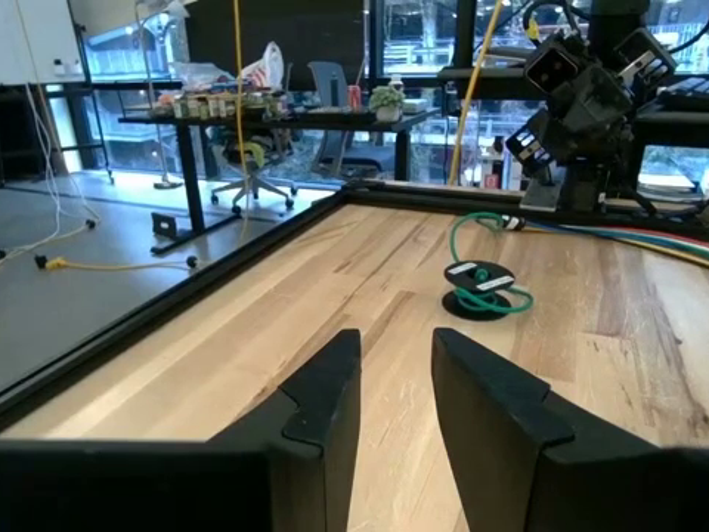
| depth to the point at (182, 203) (cm) | 379 |
| camera range to the point at (535, 262) (cm) | 58 |
| the point at (167, 25) distance from viewpoint (cm) | 388 |
| camera-to-point at (271, 319) distance (cm) | 47 |
| depth at the point at (114, 142) (cm) | 466 |
| depth of the point at (209, 246) (cm) | 299 |
| the point at (61, 254) camera range (cm) | 289 |
| straight-line distance the point at (182, 203) to the point at (114, 142) (cm) | 150 |
